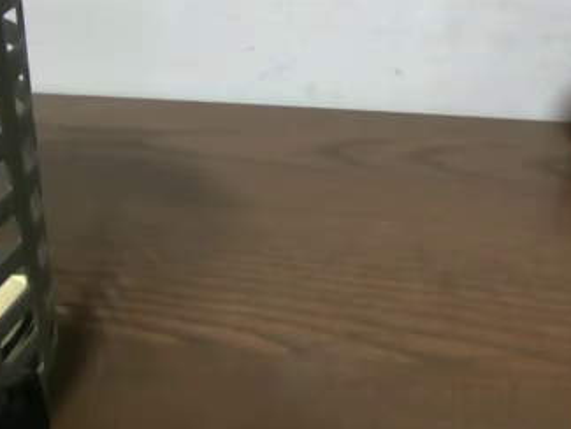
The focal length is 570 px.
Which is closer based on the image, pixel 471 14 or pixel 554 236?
pixel 554 236

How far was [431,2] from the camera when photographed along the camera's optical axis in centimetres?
54.4

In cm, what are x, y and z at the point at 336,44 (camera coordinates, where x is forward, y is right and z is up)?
(57.9, 5.3, 17.4)

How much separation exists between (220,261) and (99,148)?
212mm

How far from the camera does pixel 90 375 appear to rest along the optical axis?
12.36 inches

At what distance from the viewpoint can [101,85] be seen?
25.23 inches

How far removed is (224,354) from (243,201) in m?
0.161

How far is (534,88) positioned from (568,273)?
10.48 inches

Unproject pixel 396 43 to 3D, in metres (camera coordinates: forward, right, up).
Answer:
(0.569, 0.113, 0.174)

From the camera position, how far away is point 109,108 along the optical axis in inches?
24.25

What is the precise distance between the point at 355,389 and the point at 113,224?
0.228 metres

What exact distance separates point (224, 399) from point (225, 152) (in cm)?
27.7

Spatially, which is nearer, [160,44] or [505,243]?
[505,243]

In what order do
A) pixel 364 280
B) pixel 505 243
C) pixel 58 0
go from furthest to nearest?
pixel 58 0
pixel 505 243
pixel 364 280

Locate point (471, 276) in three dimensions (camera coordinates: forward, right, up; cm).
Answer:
(37.7, 12.5, -4.2)

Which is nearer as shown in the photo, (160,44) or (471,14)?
(471,14)

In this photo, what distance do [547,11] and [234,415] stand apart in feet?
1.554

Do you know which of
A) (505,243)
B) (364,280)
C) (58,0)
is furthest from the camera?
(58,0)

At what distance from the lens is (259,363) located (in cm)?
31.8

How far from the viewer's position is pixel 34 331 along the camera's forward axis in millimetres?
264

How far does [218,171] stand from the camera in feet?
1.639

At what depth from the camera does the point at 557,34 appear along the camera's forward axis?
0.541m

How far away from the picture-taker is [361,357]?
1.051ft
